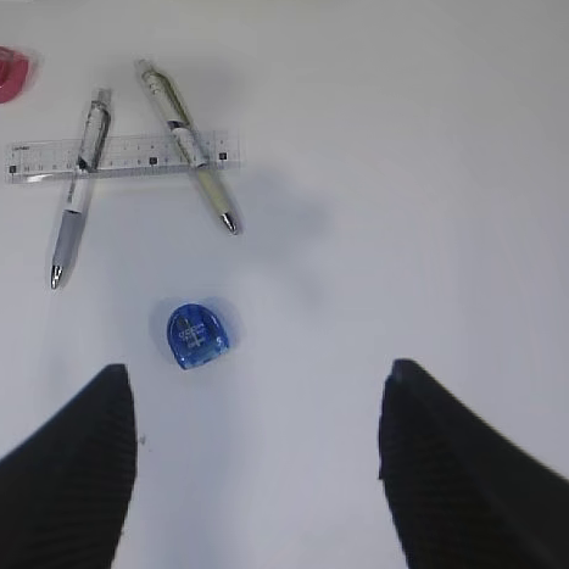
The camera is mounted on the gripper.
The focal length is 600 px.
Prompt: What lateral offset do the fingertips have to make up to be aligned with the blue pencil sharpener seen at <196, 332>?
Response: 3.3 cm to the left

Prompt: How far does the arm still need to advance before the fingertips are even with the blue pencil sharpener seen at <196, 332>?
Response: 23.8 cm

